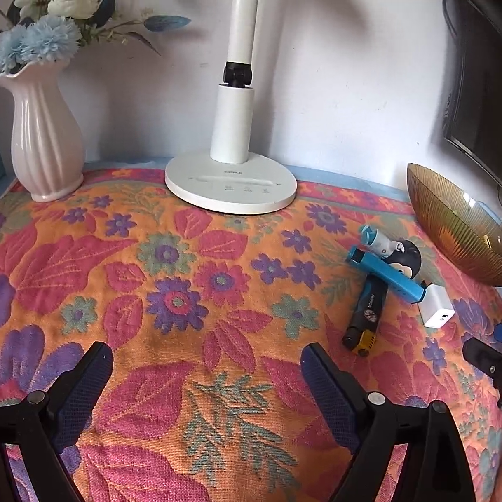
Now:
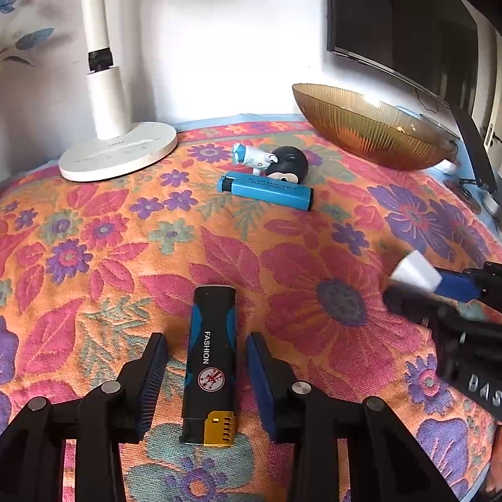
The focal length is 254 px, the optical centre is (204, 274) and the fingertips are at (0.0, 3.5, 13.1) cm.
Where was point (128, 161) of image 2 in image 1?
[249, 202]
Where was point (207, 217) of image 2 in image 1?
[330, 304]
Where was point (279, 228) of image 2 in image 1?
[387, 333]
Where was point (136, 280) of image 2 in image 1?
[257, 360]
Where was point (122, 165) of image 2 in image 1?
[241, 204]
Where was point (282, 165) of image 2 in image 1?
[403, 257]
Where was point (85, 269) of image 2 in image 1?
[198, 326]
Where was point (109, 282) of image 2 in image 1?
[227, 352]
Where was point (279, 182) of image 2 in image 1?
[397, 276]
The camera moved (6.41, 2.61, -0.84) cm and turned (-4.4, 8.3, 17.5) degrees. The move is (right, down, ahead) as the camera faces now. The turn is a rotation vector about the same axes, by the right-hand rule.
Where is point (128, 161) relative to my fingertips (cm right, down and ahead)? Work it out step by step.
Same point in image 1: (249, 202)
Lens distortion: too large to triangulate
Depth ~ 23.6 cm
Right of the camera ~ -7.9 cm
Down from the camera ~ -11.8 cm
From the fingertips = (right, down, depth) - fingertips = (-7.9, -11.8, 23.6) - (0.0, 3.5, 13.1) = (-7.9, -15.3, 10.5) cm
Is that point where the fingertips would close? no
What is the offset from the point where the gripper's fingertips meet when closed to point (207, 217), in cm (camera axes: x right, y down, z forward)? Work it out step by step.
Same point in image 1: (330, 304)
Lens distortion: too large to triangulate
Depth ~ 18.7 cm
Right of the camera = (x - centre x) * depth / focal length = (207 - 204) * 18.7 / 254 = 0.2 cm
Down from the camera = (y - centre y) * depth / focal length = (217 - 274) * 18.7 / 254 = -4.2 cm
From the fingertips = (right, down, depth) - fingertips = (0.2, -4.2, 18.7) - (0.0, 3.5, 13.1) = (0.2, -7.7, 5.6) cm
Is that point where the fingertips would close? no
